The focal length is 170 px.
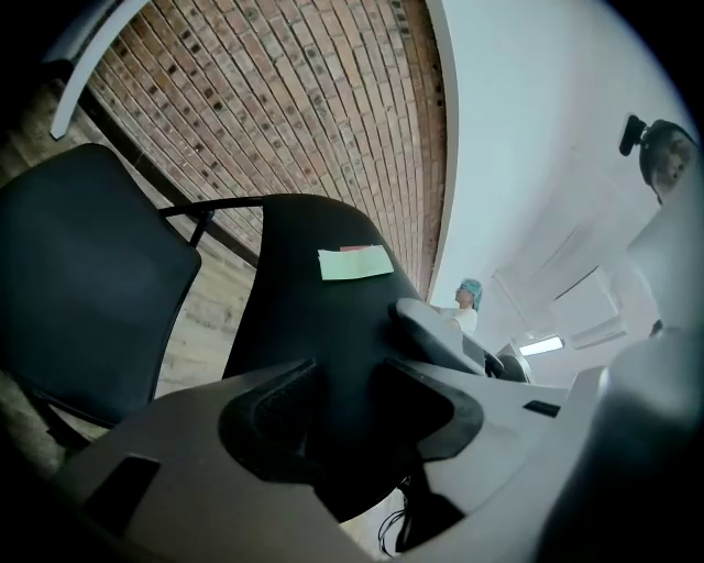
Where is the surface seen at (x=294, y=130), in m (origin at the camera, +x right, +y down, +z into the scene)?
(-0.236, -0.608, 0.528)

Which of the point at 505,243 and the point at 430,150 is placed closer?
the point at 430,150

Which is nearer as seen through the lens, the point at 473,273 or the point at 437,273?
the point at 437,273

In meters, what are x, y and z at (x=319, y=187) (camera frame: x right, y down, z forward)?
(-0.163, -0.461, 0.774)

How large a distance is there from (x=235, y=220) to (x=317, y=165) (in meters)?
0.514

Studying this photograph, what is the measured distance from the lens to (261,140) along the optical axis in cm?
51.5

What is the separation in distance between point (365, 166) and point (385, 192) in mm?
210

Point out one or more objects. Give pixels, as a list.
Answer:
- brick wall (309, 100)

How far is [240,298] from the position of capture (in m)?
0.825

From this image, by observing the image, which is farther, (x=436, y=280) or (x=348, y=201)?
(x=436, y=280)

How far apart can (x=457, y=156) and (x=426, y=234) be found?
2.309 feet

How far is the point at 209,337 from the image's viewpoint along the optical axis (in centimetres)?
55.9

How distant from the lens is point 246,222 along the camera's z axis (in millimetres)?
794

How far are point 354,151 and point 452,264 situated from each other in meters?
1.442

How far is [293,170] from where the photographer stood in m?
0.667

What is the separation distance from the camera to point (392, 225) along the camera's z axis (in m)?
1.125

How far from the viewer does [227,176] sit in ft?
1.887

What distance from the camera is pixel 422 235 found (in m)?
1.306
